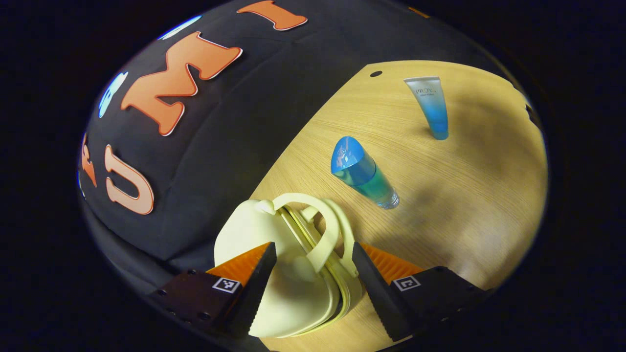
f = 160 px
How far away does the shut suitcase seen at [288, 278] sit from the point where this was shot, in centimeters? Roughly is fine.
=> approx. 14cm
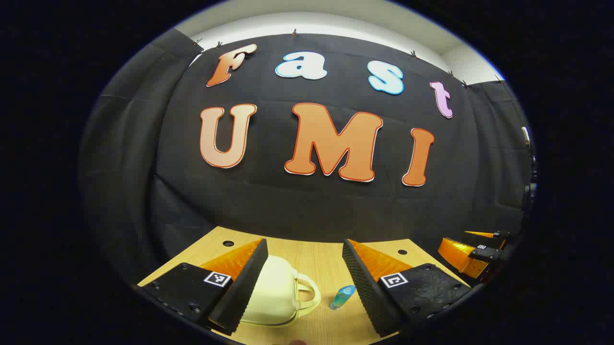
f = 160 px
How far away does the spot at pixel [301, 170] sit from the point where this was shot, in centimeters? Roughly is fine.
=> approx. 65cm
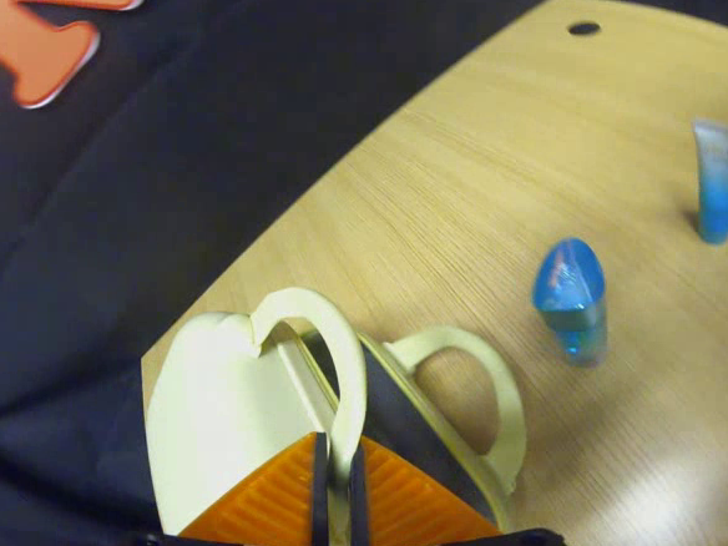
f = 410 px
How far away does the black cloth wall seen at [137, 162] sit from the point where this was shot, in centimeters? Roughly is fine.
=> approx. 44cm
